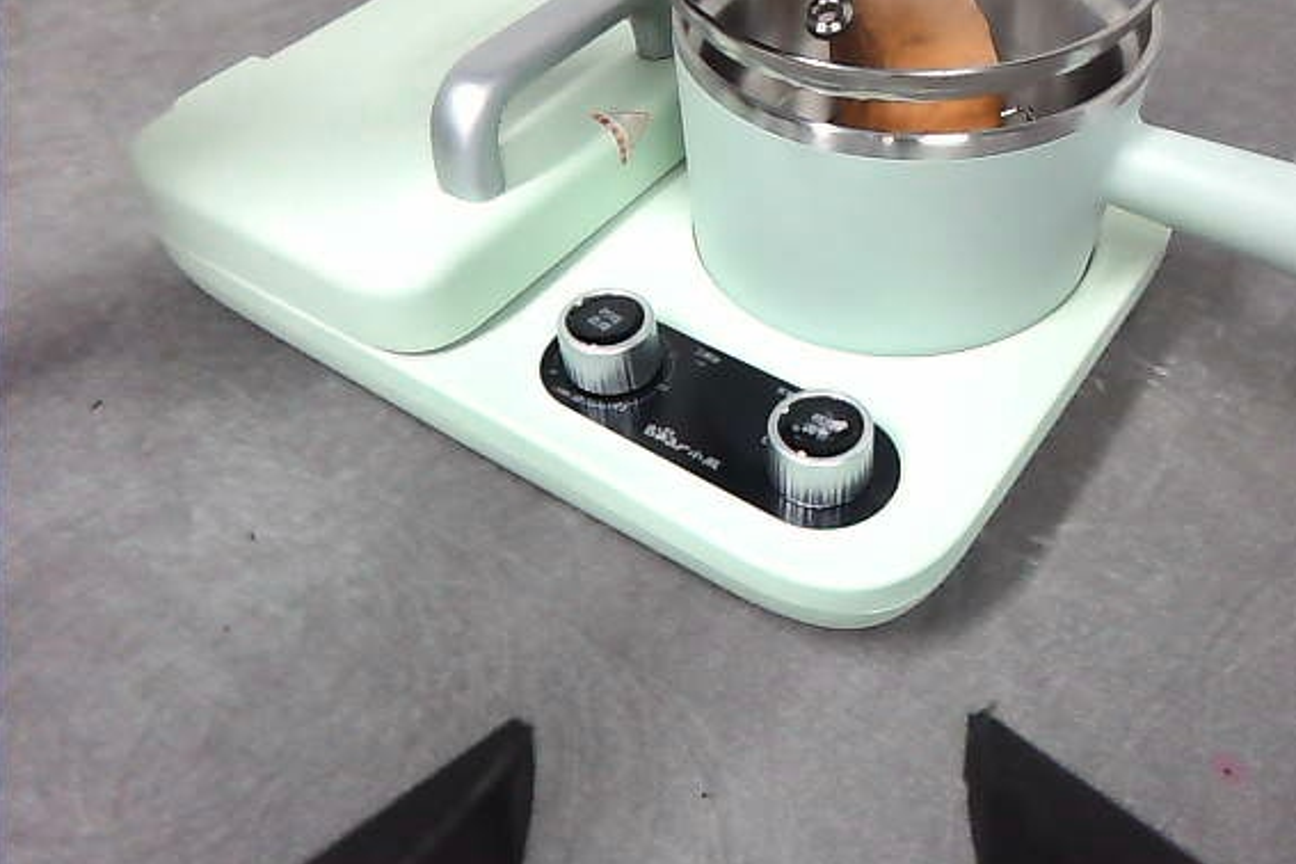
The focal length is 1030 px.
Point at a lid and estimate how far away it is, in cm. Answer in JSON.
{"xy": [860, 28], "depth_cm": 34.7}
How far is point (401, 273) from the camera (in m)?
0.34
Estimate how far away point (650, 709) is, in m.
0.34
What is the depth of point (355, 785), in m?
0.32
